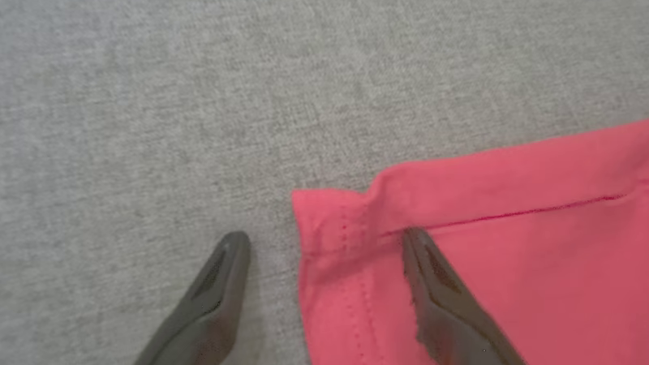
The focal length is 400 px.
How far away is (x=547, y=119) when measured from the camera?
12.7 centimetres

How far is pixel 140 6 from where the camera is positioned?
0.381 ft

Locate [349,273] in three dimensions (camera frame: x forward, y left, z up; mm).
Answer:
(100, -6, -23)

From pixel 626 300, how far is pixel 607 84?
0.07 m

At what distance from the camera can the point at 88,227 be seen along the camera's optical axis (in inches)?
3.69

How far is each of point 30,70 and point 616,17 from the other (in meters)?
0.20

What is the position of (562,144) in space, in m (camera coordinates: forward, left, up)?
(0.122, -0.073, 0.012)

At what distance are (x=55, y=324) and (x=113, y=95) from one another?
59 millimetres

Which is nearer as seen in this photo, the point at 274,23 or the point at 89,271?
the point at 89,271

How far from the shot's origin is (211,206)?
10.0cm

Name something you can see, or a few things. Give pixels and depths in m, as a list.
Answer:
- garment [576, 303]: 0.105 m

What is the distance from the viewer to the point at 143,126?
104 millimetres

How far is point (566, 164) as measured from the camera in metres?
0.12

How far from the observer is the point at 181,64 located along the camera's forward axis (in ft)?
0.37

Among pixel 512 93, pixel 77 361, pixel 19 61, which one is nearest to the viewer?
pixel 77 361

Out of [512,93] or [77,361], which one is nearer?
[77,361]

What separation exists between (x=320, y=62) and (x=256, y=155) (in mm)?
35

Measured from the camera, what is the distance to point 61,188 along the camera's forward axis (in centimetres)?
9.6
